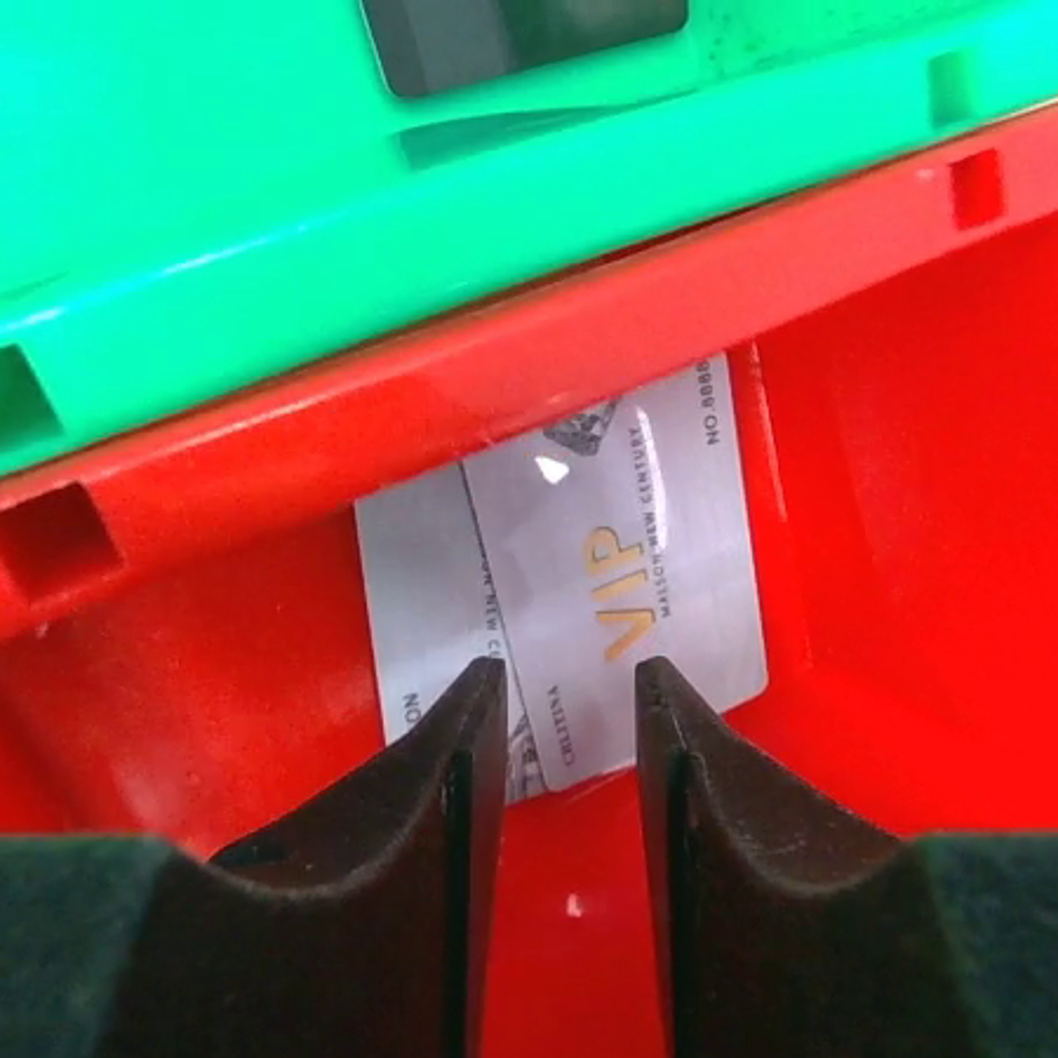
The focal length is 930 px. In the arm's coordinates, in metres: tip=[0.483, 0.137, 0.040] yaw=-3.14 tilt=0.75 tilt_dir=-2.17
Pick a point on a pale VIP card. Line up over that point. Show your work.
Pale VIP card: pixel (612, 511)
Going straight down, the gripper lands at: (512, 630)
Error right in the image ≈ 0.020 m
Error up in the image ≈ 0.020 m
Image right, in the arm's axes = (cos(yaw), sin(yaw)) = (cos(-3.14), sin(-3.14)) = (-1.000, -0.002)
Image up, in the arm's axes = (-sin(yaw), cos(yaw)) = (0.002, -1.000)
Move = error right × image right + error up × image up = 0.020 × (-1.000, -0.002) + 0.020 × (0.002, -1.000) = (-0.020, -0.020) m
New position = tip + move = (0.483, 0.137) + (-0.020, -0.020) = (0.463, 0.117) m
Distance to move = √((-0.020)² + (-0.020)²) = 0.028 m
Lined up before moving (within 0.02 m)? 0.028 ≥ 0.02, so no
